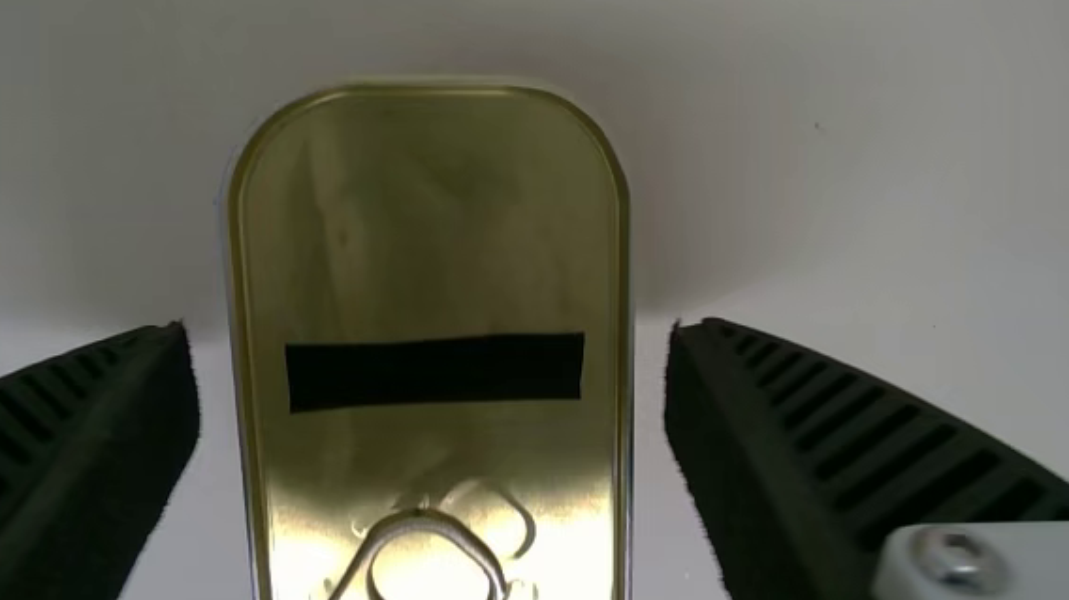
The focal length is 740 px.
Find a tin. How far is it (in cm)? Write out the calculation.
Pixel: (428, 221)
Edges: (239, 417), (630, 411)
Size in the image = √((630 − 239)² + (417 − 411)²) = 391 px
True size ≈ 5.8 cm
Distance = focal length × true size ÷ size in the image = 740 × 5.8 ÷ 391 = 11.0 cm
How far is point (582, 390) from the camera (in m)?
0.110
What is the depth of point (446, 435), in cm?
11.0
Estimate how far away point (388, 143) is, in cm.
10.2
